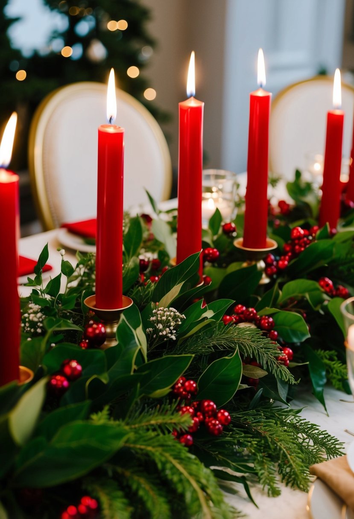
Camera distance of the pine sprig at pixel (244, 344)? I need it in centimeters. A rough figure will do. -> 92cm
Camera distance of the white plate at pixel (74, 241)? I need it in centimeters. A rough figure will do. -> 143cm
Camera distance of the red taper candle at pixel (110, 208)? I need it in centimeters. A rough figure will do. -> 87cm
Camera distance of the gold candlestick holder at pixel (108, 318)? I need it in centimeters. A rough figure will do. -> 89cm
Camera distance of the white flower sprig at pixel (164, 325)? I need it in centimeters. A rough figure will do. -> 90cm
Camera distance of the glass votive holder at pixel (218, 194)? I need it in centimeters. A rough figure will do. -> 142cm
